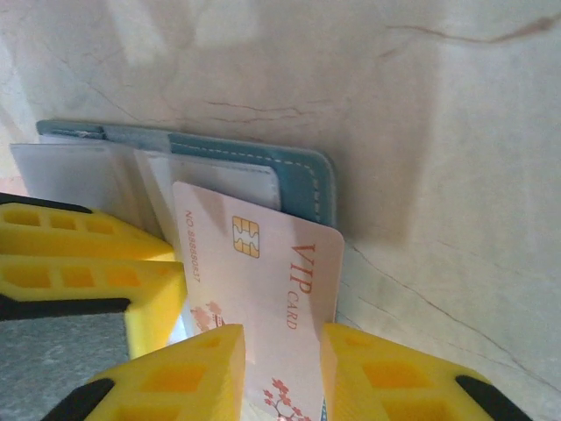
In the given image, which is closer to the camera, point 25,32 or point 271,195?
point 271,195

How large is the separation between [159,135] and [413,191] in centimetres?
8.1

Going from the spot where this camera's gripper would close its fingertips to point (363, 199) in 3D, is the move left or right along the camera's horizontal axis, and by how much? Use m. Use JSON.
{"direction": "right", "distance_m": 0.019}

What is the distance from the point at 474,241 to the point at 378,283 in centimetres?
2.7

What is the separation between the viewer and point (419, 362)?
68 mm

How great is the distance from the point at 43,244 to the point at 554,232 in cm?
13.2

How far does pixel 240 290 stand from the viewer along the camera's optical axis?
0.11 meters

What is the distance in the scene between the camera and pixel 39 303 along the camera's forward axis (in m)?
0.08

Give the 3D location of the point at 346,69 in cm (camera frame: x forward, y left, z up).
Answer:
(7.2, -1.5, 3.0)

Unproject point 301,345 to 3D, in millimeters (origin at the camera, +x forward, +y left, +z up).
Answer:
(101, -7, -39)

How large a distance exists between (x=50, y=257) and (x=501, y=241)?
113 millimetres

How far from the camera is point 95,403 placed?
56 millimetres

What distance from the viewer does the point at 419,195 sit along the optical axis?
0.07 m

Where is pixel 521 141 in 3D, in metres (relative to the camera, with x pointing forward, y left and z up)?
(0.060, -0.043, 0.012)

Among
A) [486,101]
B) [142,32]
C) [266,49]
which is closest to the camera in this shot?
[486,101]

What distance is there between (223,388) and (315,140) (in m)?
0.06

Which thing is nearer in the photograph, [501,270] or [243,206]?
[501,270]

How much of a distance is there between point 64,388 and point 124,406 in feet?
0.15

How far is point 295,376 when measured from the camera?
107 millimetres

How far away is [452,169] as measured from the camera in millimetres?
68

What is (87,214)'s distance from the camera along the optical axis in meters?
0.13

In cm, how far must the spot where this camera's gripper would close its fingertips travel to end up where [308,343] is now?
1.0

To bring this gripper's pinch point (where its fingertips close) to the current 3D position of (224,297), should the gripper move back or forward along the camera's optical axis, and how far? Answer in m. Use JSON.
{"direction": "forward", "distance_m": 0.021}

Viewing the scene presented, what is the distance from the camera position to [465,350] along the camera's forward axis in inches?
3.26

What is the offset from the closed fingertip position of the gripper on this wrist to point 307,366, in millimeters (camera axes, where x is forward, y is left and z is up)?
(10, -8, -11)

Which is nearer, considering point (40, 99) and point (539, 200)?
point (539, 200)

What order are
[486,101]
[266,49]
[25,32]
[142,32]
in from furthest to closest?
[25,32] > [142,32] > [266,49] > [486,101]
